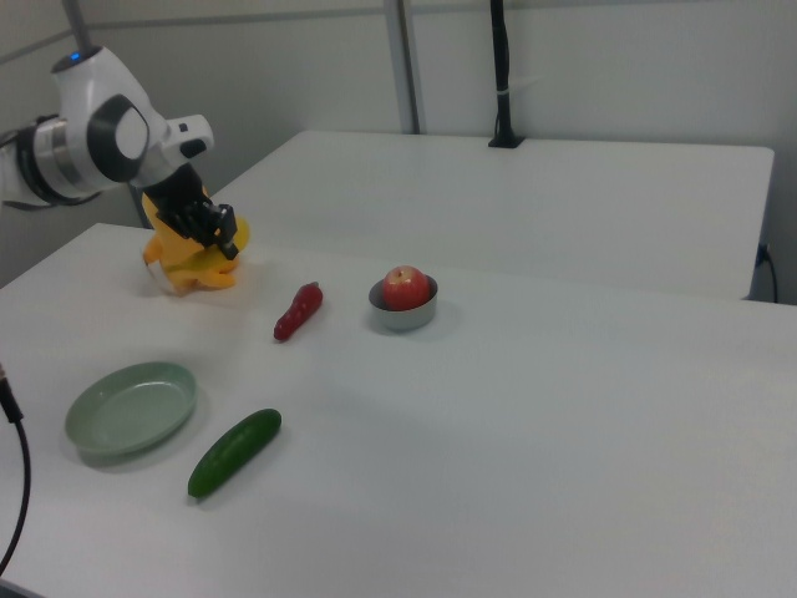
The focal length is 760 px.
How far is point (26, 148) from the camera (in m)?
0.88
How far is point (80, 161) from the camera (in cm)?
86.6
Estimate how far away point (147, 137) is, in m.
0.93
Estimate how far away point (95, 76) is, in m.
0.89
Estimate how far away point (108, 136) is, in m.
0.87
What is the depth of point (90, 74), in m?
0.89
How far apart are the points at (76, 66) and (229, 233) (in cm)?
31.1
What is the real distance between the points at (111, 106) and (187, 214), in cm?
23.0
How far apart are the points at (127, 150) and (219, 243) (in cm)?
25.9
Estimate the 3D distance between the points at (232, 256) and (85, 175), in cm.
30.7
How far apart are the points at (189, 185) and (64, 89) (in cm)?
20.6
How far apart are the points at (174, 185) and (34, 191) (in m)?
0.18
